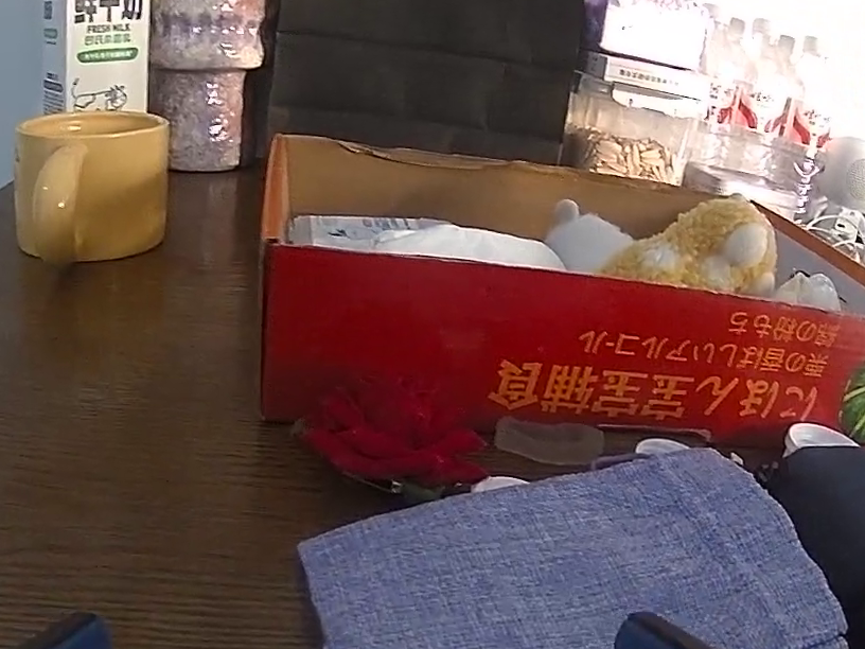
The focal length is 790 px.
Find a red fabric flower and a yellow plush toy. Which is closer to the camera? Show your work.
Red fabric flower: at (383, 432), depth ~ 24.9 cm
Yellow plush toy: at (719, 245), depth ~ 33.8 cm
Comparison: 24.9 < 33.8
Closer: red fabric flower
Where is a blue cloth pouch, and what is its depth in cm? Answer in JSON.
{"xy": [472, 618], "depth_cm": 19.1}
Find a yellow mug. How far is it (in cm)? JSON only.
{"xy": [89, 174], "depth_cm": 40.3}
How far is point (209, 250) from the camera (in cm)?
47.2
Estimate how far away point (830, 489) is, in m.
0.23
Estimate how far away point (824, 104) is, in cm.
67.9
